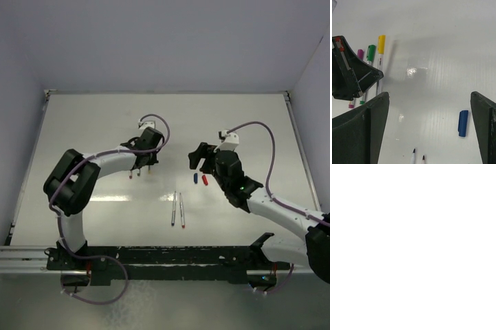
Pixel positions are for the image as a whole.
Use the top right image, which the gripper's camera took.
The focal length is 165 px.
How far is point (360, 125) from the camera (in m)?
0.089
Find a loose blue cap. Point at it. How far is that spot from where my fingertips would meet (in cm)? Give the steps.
Where the fingertips would meet: at (429, 95), depth ≈ 15.0 cm
Loose blue cap: at (463, 123), depth ≈ 25.8 cm
Forward = object depth − fingertip depth = 25.8 − 15.0 = 10.8 cm
Right of the fingertips ≈ 5.2 cm
Down from the fingertips ≈ 5.5 cm
Straight-line distance = √(forward² + right² + down²) = √(10.8² + 5.2² + 5.5²) = 13.2 cm
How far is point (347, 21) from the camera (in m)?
0.465
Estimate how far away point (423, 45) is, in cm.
33.9
